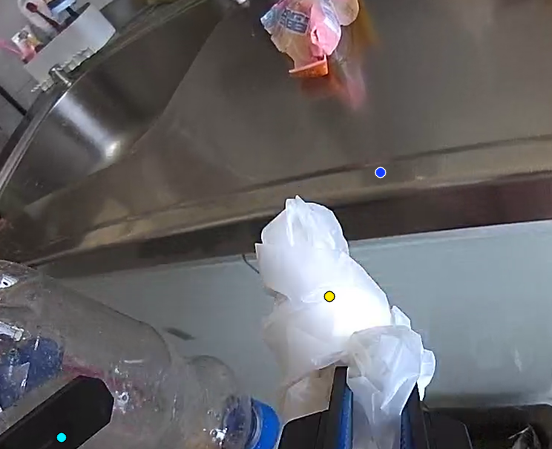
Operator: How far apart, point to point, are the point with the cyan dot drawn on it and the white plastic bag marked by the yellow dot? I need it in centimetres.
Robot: 9.4
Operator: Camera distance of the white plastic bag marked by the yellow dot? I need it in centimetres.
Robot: 12.0
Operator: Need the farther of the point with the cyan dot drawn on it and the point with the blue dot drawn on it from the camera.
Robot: point with the blue dot drawn on it
